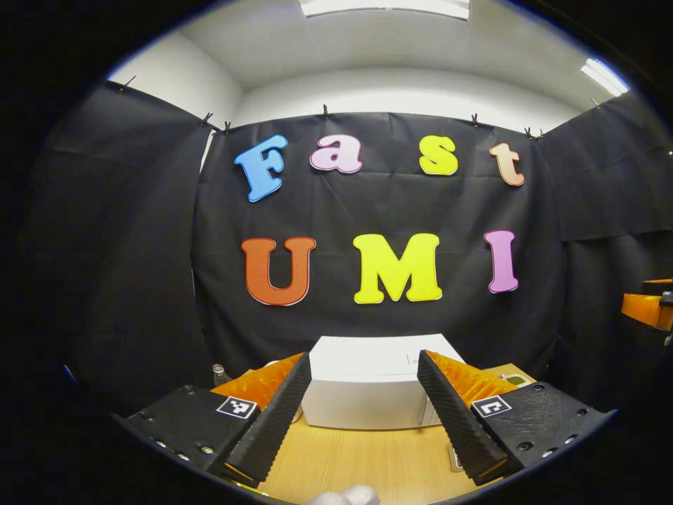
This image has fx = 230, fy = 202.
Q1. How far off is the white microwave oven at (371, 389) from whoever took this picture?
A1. 36.6 cm.

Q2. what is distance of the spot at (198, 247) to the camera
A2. 79.2 cm.

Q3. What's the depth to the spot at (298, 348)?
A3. 77.2 cm.

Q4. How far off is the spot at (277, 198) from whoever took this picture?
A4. 85.2 cm.

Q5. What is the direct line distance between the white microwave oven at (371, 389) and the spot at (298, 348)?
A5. 46.8 cm.

